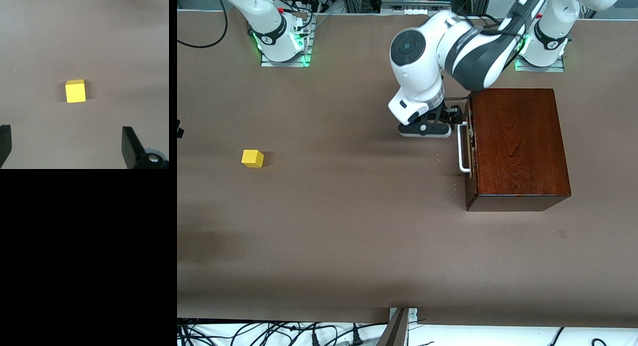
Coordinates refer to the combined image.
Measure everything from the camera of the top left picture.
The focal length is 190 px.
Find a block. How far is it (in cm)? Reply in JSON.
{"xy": [75, 91], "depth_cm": 49.2}
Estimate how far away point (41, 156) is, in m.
0.579
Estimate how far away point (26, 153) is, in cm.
57.8
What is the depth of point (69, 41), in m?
0.516
